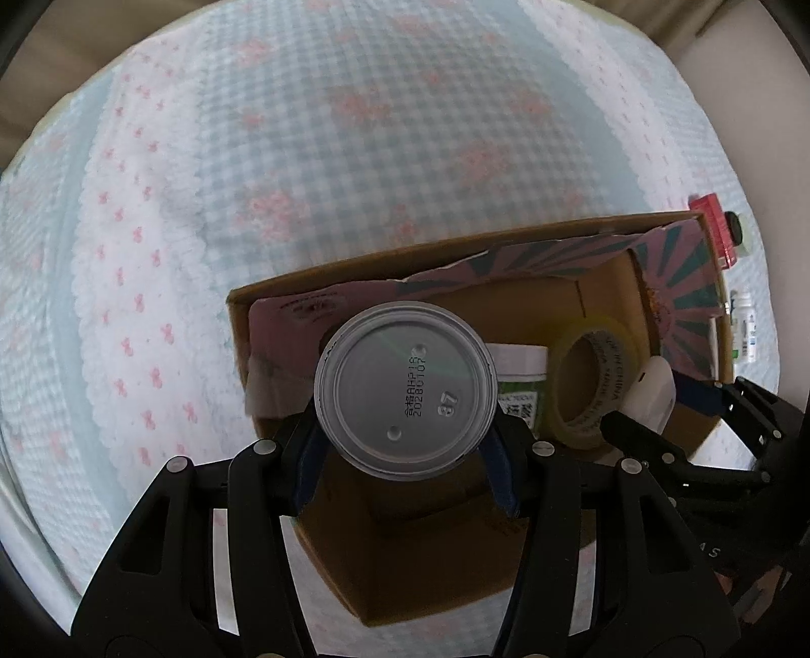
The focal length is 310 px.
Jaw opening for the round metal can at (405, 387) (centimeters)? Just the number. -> 5.2
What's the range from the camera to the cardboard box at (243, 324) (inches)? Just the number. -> 4.1
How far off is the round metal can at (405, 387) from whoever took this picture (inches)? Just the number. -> 3.3
